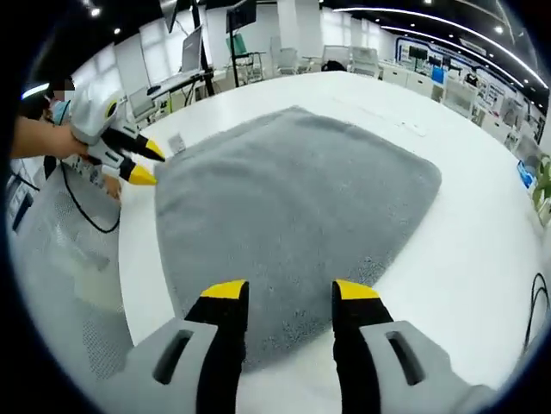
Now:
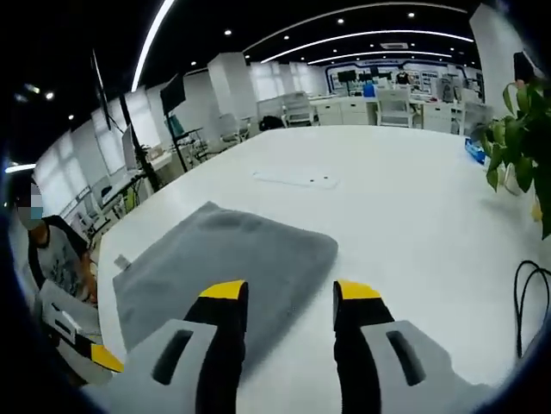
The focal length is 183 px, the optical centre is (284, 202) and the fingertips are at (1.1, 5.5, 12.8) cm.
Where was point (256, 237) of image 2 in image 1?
[364, 146]
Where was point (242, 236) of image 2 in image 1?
[346, 141]
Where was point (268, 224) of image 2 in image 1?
[375, 139]
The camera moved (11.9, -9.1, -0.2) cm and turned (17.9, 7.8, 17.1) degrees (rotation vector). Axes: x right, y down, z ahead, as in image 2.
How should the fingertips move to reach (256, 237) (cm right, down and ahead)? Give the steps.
In image 1: (364, 146)
Lens distortion: too large to triangulate
Depth ≈ 30.6 cm
Right of the camera = (x - centre x) × depth / focal length = (256 - 284) × 30.6 / 183 = -4.7 cm
Down from the camera = (y - centre y) × depth / focal length = (237 - 202) × 30.6 / 183 = 5.9 cm
From the fingertips = (right, down, depth) - fingertips = (-4.7, 5.9, 30.6) - (1.1, 5.5, 12.8) = (-5.8, 0.4, 17.8) cm
Would closing now pinch that exact spot? no
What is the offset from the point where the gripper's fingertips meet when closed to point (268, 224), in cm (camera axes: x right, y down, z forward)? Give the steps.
In image 1: (375, 139)
Lens distortion: too large to triangulate
Depth ≈ 32.8 cm
Right of the camera = (x - centre x) × depth / focal length = (268 - 284) × 32.8 / 183 = -2.9 cm
Down from the camera = (y - centre y) × depth / focal length = (224 - 202) × 32.8 / 183 = 3.9 cm
From the fingertips = (right, down, depth) - fingertips = (-2.9, 3.9, 32.8) - (1.1, 5.5, 12.8) = (-4.0, -1.6, 20.0) cm
Would closing now pinch that exact spot? no
